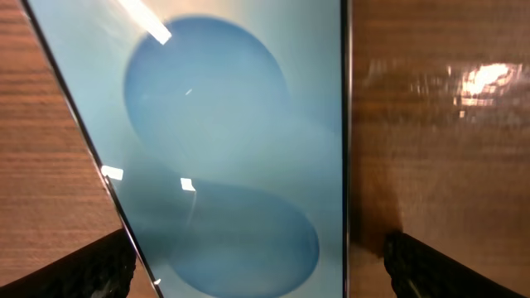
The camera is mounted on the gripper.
Centering the claw on the phone means moving it 0.6 inches left and 2.2 inches up.
